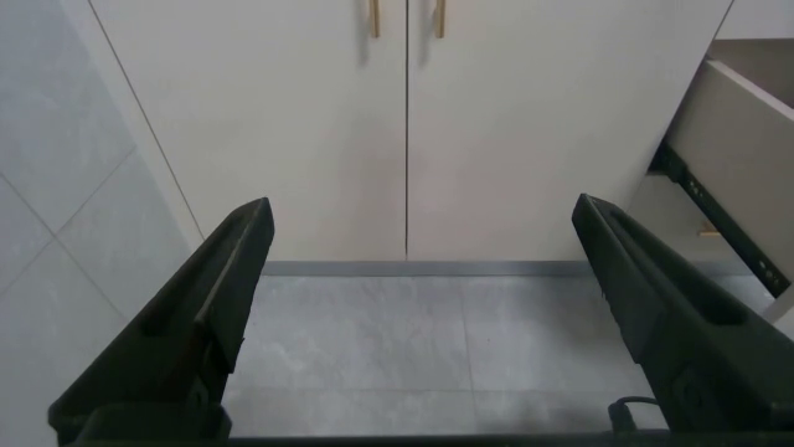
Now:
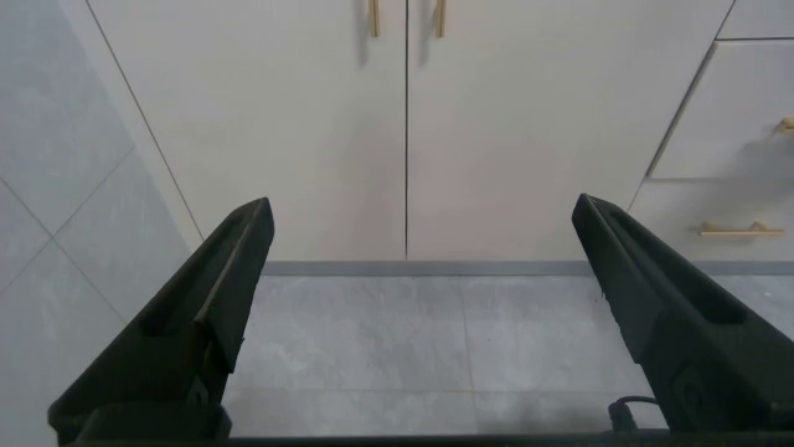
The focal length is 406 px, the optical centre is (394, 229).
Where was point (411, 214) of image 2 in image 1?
[411, 214]
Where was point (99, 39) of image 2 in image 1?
[102, 38]
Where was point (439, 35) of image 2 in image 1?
[440, 35]
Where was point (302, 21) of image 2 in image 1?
[303, 21]
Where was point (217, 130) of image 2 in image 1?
[218, 130]
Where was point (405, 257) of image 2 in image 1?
[405, 257]
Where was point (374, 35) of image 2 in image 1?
[374, 36]
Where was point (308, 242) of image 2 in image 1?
[308, 242]
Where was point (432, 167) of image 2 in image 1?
[432, 166]
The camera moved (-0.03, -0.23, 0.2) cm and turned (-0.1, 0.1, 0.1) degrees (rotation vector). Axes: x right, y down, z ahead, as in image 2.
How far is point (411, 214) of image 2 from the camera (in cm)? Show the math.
Same point in image 1: (411, 214)
Lens distortion: small
Without the rotation = (411, 214) rotated by (0.1, -0.1, -0.1) degrees = (410, 213)
Shift in x = 410 − 411 = -1 px, too small to triangulate
Estimated depth ≈ 79.7 cm
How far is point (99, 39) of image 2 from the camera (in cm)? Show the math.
Same point in image 1: (102, 38)
Lens distortion: small
Without the rotation = (102, 38) rotated by (0.1, -0.1, -0.1) degrees = (100, 37)
Shift in y = 37 − 39 = -2 px, too small to triangulate
Estimated depth ≈ 55.4 cm
